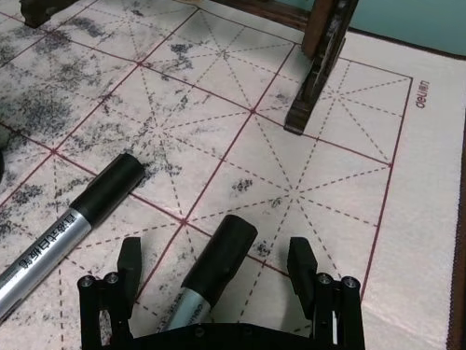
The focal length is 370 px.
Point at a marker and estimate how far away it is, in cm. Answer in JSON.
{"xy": [105, 192], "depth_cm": 20.6}
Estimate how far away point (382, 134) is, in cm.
25.6
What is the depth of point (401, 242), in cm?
20.3
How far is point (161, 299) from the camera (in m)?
0.184
